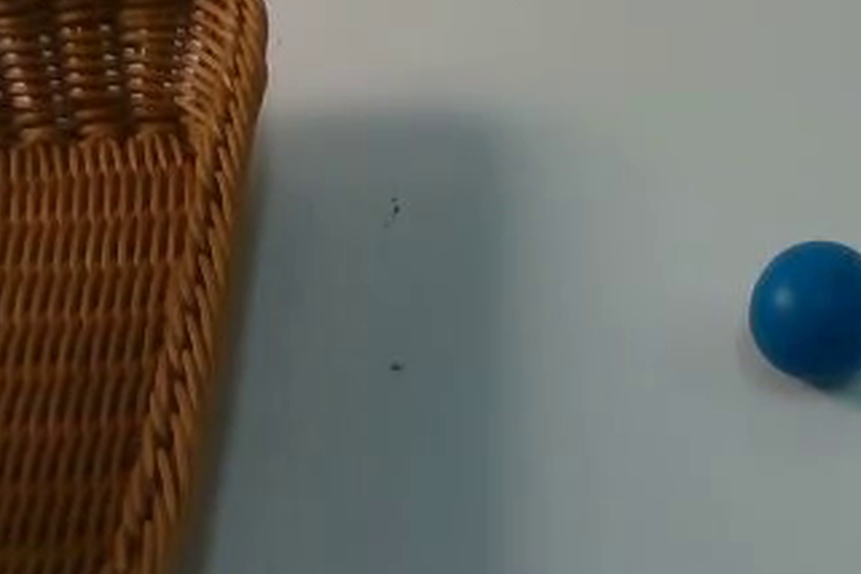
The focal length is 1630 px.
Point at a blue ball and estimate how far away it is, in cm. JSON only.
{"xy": [816, 304], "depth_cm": 49.6}
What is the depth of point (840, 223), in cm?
57.3
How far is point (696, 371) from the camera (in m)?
0.531
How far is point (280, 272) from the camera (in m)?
0.572
